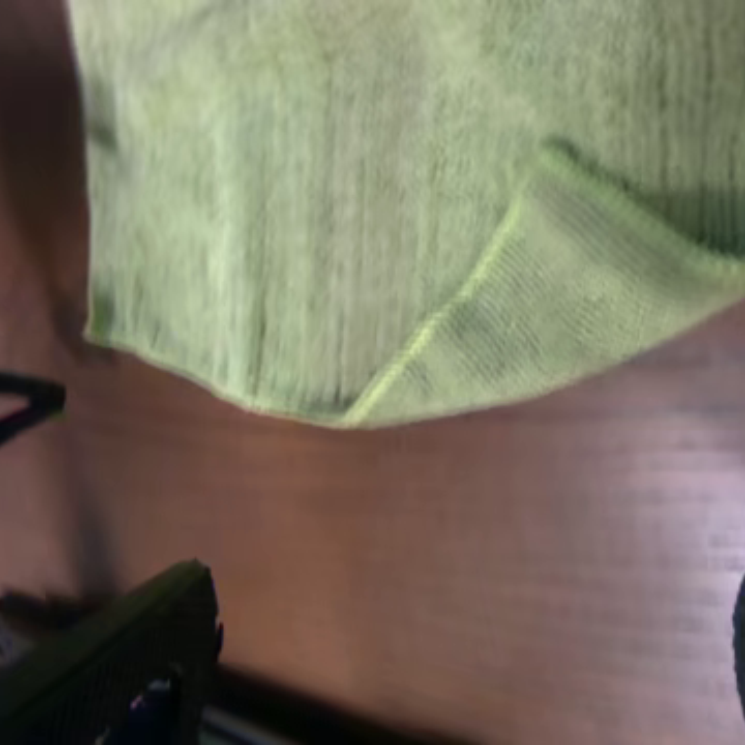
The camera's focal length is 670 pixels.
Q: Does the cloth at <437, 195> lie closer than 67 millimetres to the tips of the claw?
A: no
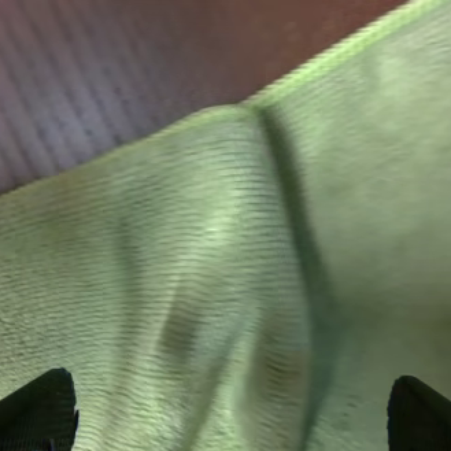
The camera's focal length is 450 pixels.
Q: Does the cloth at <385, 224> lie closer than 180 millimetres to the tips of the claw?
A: yes
